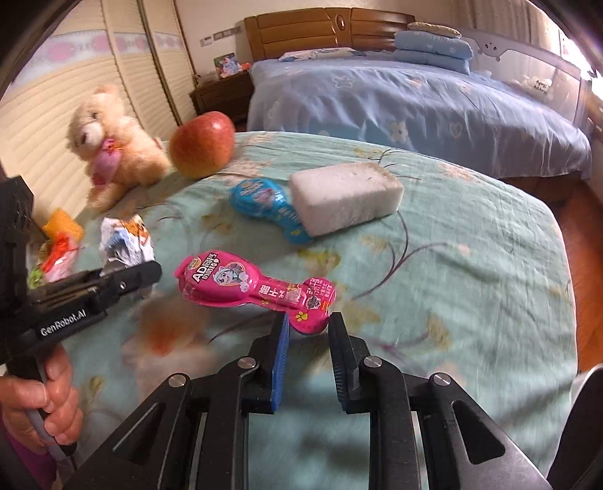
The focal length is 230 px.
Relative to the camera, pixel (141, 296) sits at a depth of 16.1 cm.
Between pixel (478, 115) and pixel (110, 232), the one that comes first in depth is pixel (110, 232).
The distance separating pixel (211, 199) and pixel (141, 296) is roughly 12.4 cm.
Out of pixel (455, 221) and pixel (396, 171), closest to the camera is pixel (455, 221).
